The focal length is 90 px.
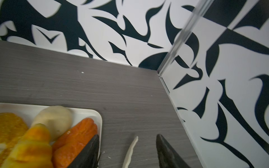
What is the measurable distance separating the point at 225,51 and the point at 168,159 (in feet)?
1.38

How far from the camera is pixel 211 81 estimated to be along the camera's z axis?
1.141 ft

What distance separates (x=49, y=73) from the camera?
336 mm

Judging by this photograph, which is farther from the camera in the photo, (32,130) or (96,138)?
(32,130)

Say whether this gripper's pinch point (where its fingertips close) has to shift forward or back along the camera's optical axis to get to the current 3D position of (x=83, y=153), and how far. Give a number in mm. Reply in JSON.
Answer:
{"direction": "back", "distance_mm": 26}

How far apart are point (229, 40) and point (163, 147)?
0.43 meters

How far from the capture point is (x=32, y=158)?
0.448ft

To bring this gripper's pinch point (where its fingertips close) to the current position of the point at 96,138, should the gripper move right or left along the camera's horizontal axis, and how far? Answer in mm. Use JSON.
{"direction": "left", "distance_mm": 28}

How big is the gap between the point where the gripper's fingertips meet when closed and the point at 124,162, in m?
0.18

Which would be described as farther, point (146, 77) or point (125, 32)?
point (146, 77)

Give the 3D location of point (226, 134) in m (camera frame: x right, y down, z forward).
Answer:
(0.309, 0.146, 0.296)

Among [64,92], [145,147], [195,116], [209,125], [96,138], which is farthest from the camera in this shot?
[195,116]

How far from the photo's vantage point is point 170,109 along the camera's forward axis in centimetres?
40.1

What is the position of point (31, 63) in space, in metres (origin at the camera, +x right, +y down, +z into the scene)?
(-0.353, -0.073, 0.341)

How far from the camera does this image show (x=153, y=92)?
441 millimetres

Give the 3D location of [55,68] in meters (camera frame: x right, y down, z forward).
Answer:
(-0.280, -0.057, 0.358)

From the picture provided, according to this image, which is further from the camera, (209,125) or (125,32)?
(125,32)

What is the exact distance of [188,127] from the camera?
0.41 metres

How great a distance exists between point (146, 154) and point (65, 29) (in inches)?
21.16

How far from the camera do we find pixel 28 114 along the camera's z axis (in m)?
0.24

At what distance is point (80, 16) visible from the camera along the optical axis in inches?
15.21

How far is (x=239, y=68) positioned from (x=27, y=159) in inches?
20.44

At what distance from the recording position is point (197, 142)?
37.4 centimetres

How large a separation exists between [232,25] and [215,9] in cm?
10.5

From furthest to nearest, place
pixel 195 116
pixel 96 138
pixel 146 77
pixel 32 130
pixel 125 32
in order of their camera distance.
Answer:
pixel 146 77, pixel 125 32, pixel 195 116, pixel 32 130, pixel 96 138

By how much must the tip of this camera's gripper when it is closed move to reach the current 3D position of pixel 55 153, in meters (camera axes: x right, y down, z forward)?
(-0.131, 0.068, 0.077)

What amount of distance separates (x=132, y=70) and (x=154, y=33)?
20.5cm
